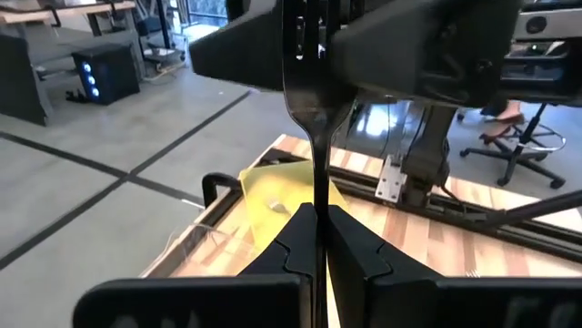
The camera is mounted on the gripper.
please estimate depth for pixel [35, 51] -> 93.9 inches.
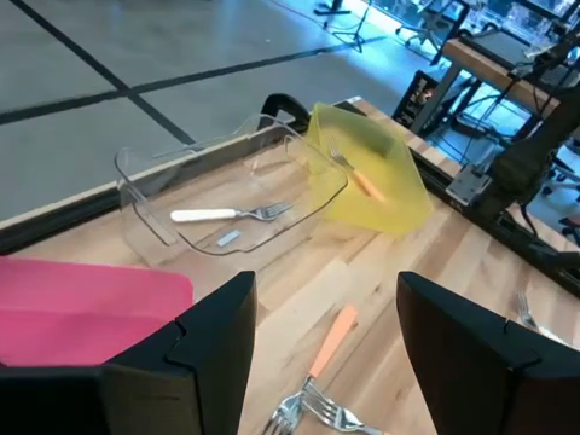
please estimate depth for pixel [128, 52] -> 95.6 inches.
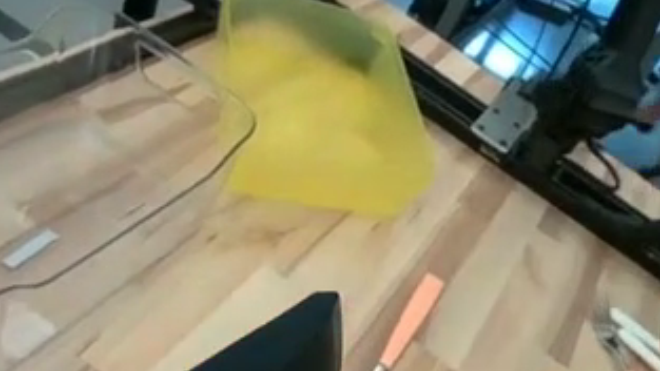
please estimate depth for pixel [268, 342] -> 3.4 inches.
